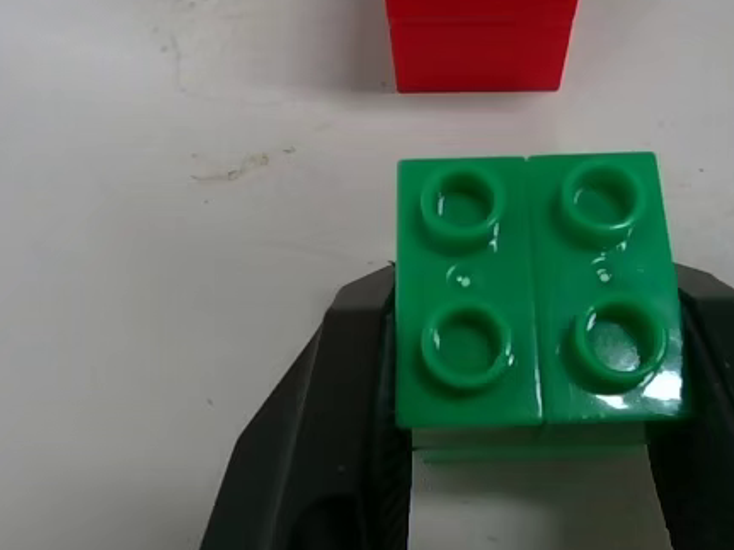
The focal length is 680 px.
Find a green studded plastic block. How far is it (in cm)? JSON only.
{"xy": [465, 315], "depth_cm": 7.5}
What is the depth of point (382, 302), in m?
0.08
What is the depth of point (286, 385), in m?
0.07
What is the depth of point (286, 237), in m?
0.11
